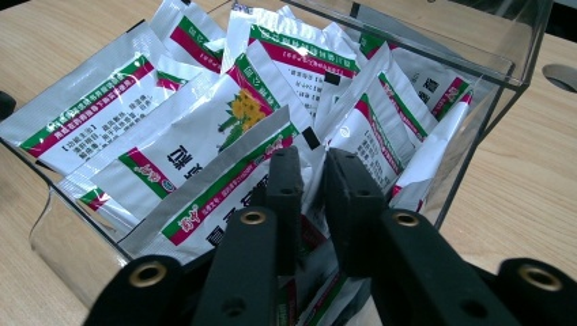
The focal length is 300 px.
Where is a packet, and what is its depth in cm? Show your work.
Position in the image: (71, 121)
Opposite edges: (28, 153), (166, 52)
Span in pixels = sqrt((166 - 28)**2 + (153 - 52)**2) = 171 px
Physical span ~ 6.7 cm
Depth = focal length * physical span / span in pixels = 300 * 6.7 / 171 = 11.8 cm
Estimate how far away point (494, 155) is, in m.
0.24
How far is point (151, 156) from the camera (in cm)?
10.0
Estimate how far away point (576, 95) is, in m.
0.29
